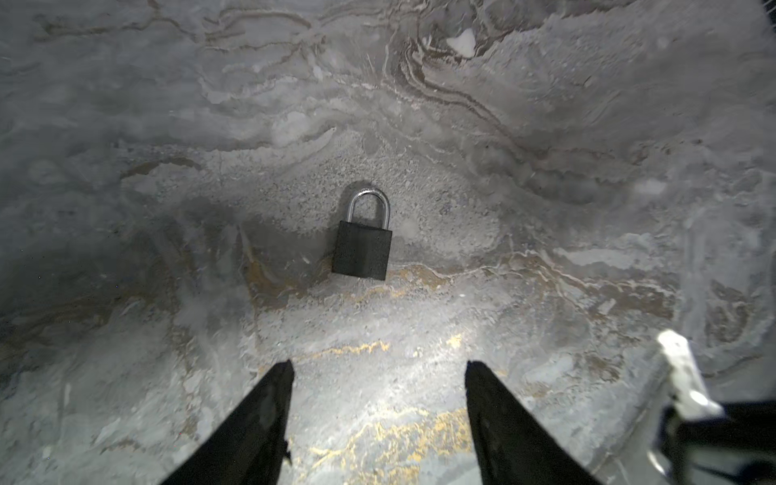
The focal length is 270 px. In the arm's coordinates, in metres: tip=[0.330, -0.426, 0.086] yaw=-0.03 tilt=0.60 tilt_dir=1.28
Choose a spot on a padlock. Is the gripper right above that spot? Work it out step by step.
Padlock: at (362, 248)
Spot straight below the gripper: (358, 331)
Error right in the picture ≈ 0.001 m
Error up in the picture ≈ 0.046 m
Picture right, in the arm's axes = (cos(yaw), sin(yaw)) = (cos(-0.03), sin(-0.03)) = (1.000, -0.030)
Picture up, in the arm's axes = (-sin(yaw), cos(yaw)) = (0.030, 1.000)
Move = error right * picture right + error up * picture up = 0.001 * (1.000, -0.030) + 0.046 * (0.030, 1.000) = (0.002, 0.046) m
Target = tip + move = (0.330, -0.426) + (0.002, 0.046) = (0.332, -0.380) m
Distance to move = sqrt(0.002^2 + 0.046^2) = 0.046 m
Lined up (within 0.02 m)? 0.046 >= 0.02, so no
